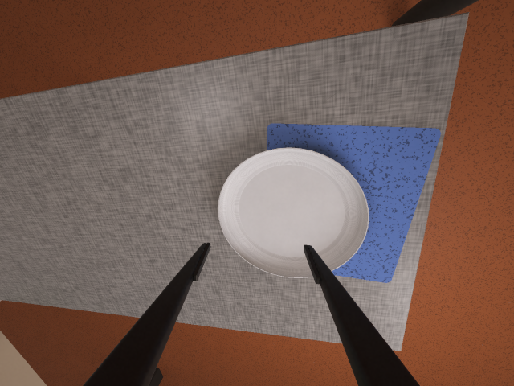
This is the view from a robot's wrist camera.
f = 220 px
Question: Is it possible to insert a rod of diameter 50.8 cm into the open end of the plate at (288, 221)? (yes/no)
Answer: no

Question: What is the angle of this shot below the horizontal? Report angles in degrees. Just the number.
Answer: 63

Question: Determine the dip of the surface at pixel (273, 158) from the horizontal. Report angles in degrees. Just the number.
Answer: 24

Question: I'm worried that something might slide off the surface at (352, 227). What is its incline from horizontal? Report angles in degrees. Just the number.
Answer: 24

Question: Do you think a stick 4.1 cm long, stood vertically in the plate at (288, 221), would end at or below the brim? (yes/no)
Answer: no

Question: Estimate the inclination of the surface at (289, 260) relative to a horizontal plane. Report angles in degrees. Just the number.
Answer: 17

